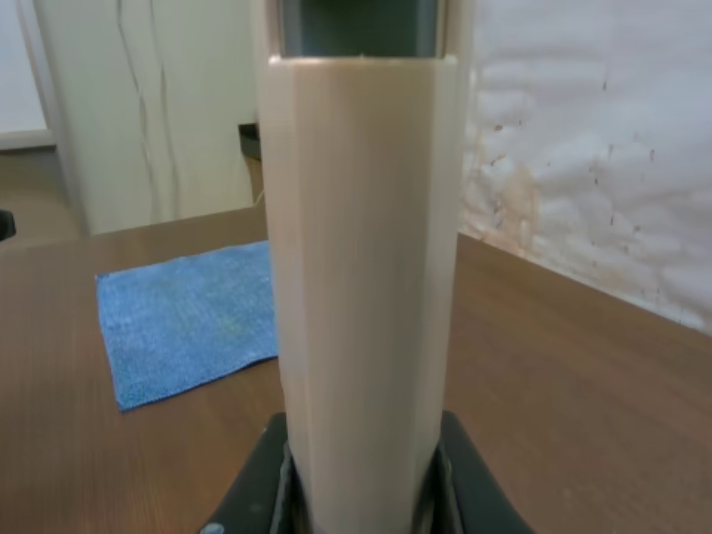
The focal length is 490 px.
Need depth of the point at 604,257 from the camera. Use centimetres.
54.2 cm
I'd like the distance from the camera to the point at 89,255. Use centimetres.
71.0 cm
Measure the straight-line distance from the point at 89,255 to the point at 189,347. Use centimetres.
34.8 cm
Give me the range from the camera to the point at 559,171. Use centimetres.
57.2 cm
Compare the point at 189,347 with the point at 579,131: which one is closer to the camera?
The point at 189,347
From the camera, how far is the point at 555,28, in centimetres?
54.1 cm
